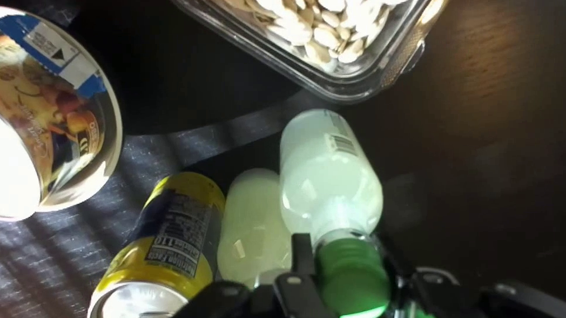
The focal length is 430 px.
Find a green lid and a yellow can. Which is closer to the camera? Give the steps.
Green lid: at (354, 285), depth ≈ 14.3 cm
Yellow can: at (161, 270), depth ≈ 20.2 cm
Comparison: 14.3 < 20.2
Closer: green lid
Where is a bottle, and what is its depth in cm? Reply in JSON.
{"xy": [331, 188], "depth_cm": 18.7}
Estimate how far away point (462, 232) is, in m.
0.351
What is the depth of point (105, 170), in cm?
25.7
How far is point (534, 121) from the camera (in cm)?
31.2
